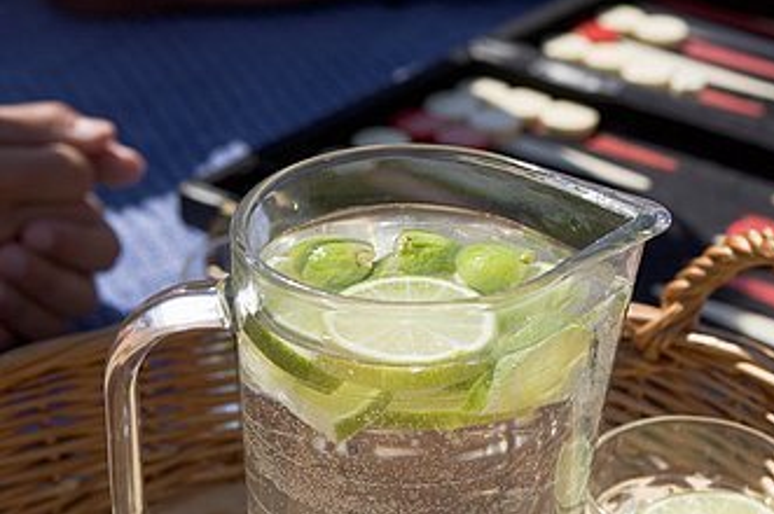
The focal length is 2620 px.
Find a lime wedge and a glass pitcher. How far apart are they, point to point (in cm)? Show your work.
Lime wedge: pixel (410, 323), depth ≈ 86.0 cm
Glass pitcher: pixel (403, 468), depth ≈ 87.1 cm
Gap across the image ≈ 4.9 cm
Depth gap = 87.1 - 86.0 = 1.1 cm
Straight-line distance = √(gap across the image² + depth gap²) = √(4.9² + 1.1²) = 5.0 cm
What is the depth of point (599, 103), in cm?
132.4
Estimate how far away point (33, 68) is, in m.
1.46
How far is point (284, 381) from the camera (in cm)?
87.7
